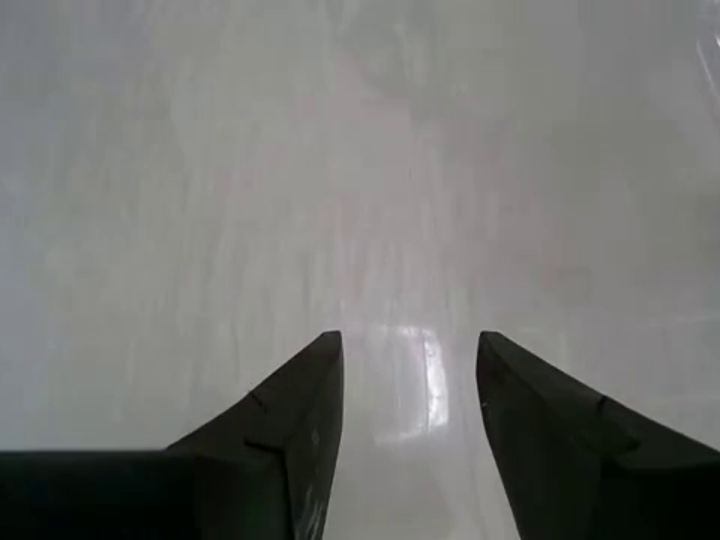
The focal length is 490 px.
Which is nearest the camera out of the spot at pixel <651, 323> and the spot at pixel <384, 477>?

spot at pixel <384, 477>

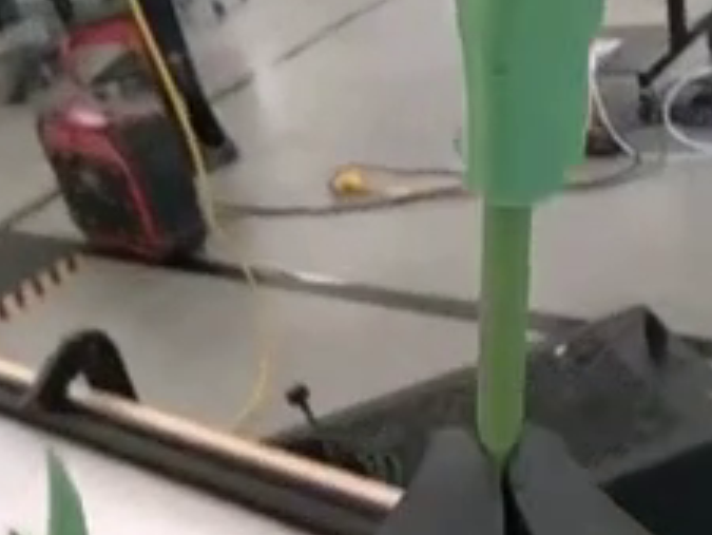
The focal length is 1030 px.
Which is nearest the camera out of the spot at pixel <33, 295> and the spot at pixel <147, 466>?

spot at pixel <147, 466>

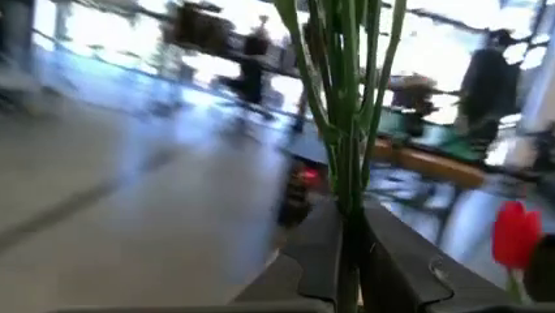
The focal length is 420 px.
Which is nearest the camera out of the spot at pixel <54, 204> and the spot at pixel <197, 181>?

spot at pixel <54, 204>

